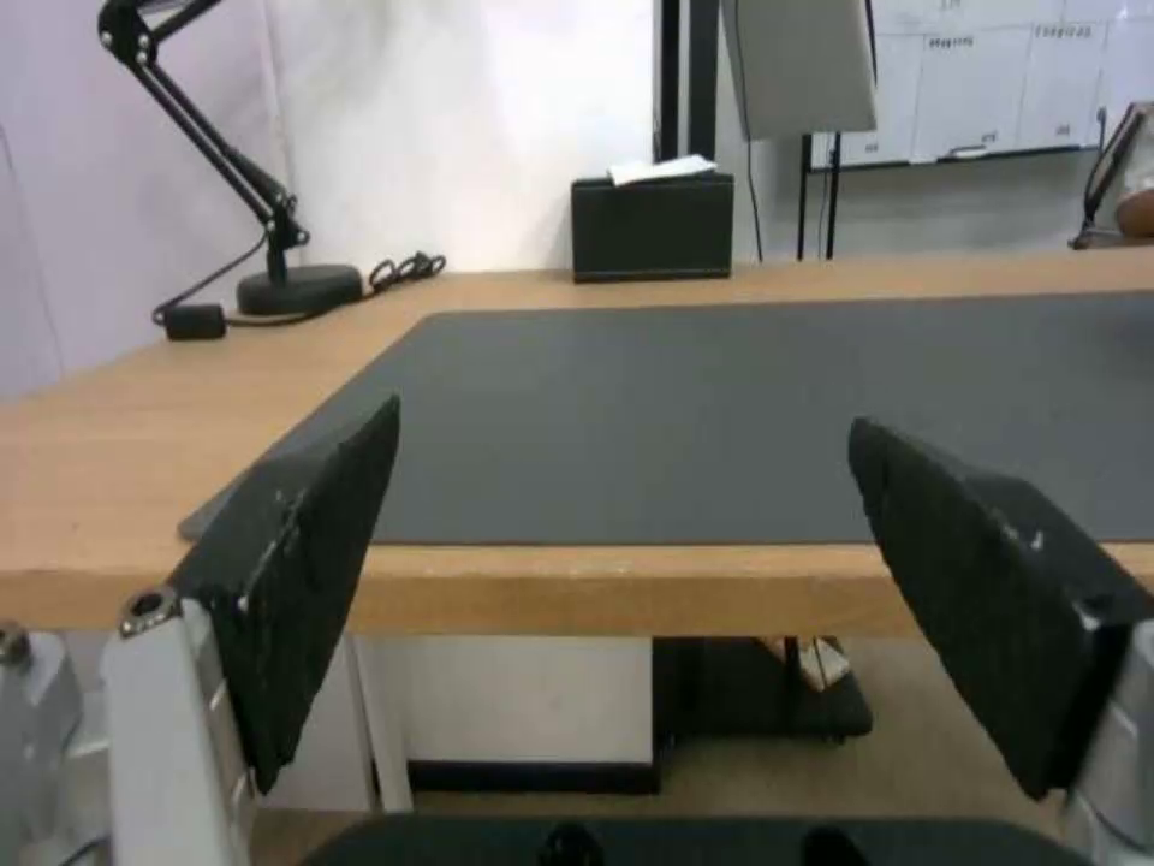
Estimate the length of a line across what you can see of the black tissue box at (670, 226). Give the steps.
Actual size ≈ 20.3 cm
Edges: (573, 230), (733, 224)
Apparent size = √((733 − 573)² + (230 − 224)²) = 160 px
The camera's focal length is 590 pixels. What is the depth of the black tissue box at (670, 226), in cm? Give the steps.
Depth = focal length × actual size ÷ apparent size = 590 × 20.3 ÷ 160 = 74.9 cm
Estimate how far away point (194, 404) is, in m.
0.445
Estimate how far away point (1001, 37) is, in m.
2.529
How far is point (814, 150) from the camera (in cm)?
263.1
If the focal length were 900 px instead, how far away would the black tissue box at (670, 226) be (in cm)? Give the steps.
Depth = focal length × actual size ÷ apparent size = 900 × 20.3 ÷ 160 = 114.2 cm
